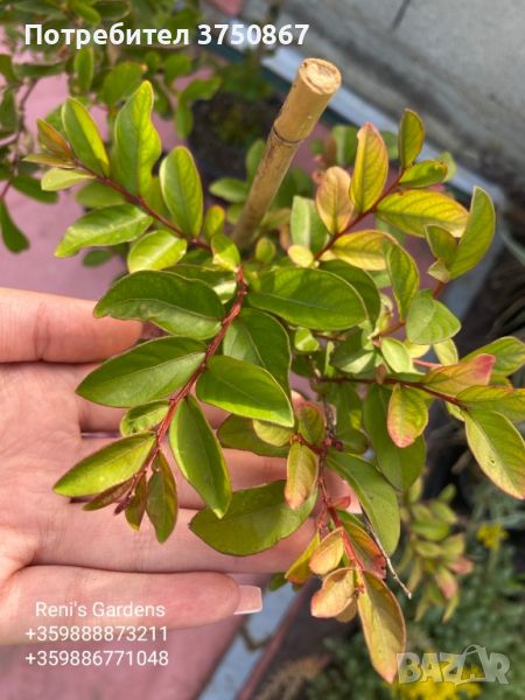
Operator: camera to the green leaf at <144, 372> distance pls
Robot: Approximately 26.1 centimetres.
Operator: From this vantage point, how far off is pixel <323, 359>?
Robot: It's about 30.0 centimetres away.
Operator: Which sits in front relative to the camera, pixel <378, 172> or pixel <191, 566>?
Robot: Looks like pixel <378, 172>.
